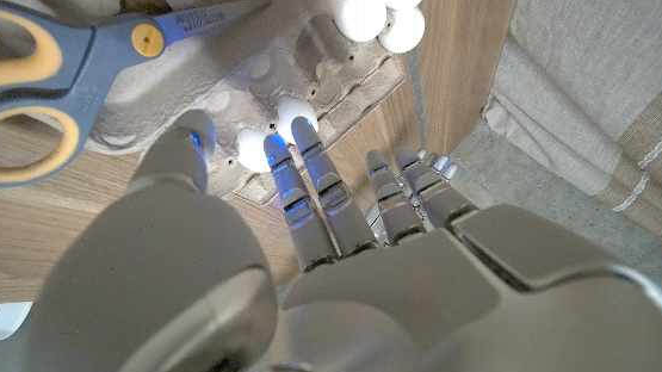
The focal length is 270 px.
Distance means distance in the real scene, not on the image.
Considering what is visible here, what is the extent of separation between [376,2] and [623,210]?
0.845 metres

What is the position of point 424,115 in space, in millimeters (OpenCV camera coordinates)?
(193, -136, 550)

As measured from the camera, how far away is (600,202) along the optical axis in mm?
706

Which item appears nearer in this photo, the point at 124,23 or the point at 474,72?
the point at 124,23

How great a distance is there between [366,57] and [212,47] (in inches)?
6.18

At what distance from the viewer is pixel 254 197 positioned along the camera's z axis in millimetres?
281

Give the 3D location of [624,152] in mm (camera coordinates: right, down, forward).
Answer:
(607, -65, 550)

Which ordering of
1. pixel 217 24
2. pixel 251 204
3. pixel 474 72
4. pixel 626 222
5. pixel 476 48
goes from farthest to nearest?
1. pixel 626 222
2. pixel 474 72
3. pixel 476 48
4. pixel 251 204
5. pixel 217 24

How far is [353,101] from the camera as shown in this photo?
0.294 metres

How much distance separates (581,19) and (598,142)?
28.0cm

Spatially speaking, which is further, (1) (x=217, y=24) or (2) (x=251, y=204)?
(2) (x=251, y=204)

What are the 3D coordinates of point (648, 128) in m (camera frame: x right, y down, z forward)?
(0.571, -0.096, 0.478)

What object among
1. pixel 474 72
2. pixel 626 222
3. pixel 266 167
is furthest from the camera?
pixel 626 222

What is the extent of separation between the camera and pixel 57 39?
0.407ft

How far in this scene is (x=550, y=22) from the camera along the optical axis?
18.62 inches

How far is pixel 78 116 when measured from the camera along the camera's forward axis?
0.479ft

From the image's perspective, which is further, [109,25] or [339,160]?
[339,160]

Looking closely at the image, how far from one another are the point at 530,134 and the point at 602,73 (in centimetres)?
27.5

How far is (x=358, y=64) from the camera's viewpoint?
27.9 cm

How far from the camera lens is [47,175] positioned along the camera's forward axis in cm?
15.2

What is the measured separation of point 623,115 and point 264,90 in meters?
0.656

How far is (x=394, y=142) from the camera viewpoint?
1.759ft
